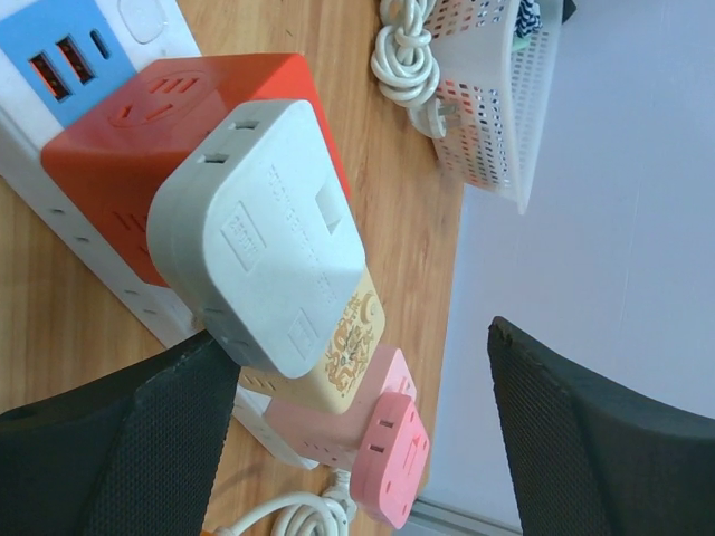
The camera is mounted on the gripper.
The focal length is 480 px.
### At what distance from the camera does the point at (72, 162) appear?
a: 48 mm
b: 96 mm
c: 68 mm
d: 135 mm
d: 135 mm

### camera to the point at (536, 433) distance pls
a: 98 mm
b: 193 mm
a: 98 mm

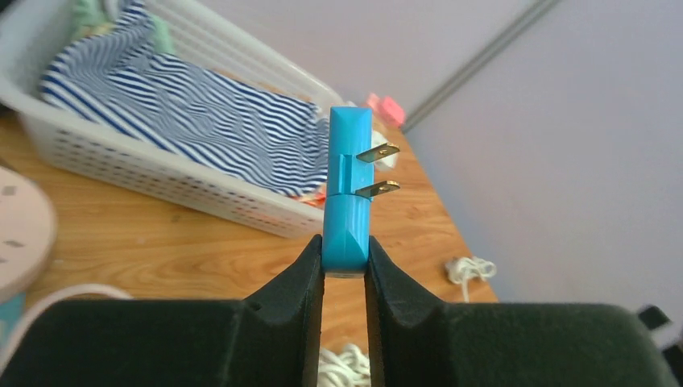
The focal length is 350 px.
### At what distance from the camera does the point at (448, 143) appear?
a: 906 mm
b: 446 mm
a: 906 mm

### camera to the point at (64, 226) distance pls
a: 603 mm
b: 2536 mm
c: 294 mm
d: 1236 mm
c: 294 mm

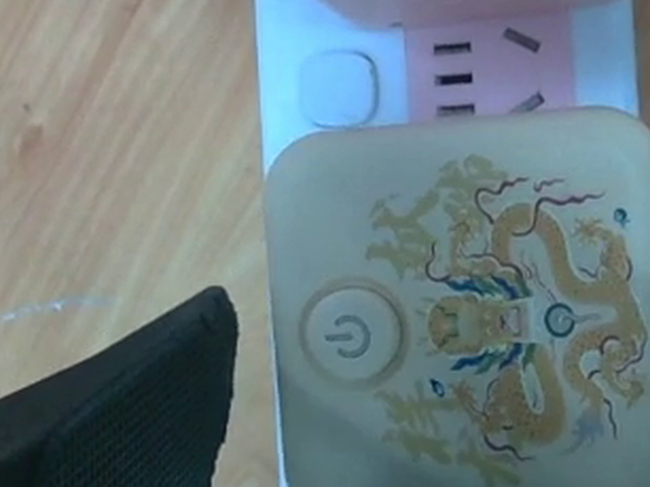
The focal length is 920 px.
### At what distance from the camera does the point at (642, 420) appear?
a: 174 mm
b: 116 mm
b: 116 mm

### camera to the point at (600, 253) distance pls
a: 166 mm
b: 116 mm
b: 116 mm

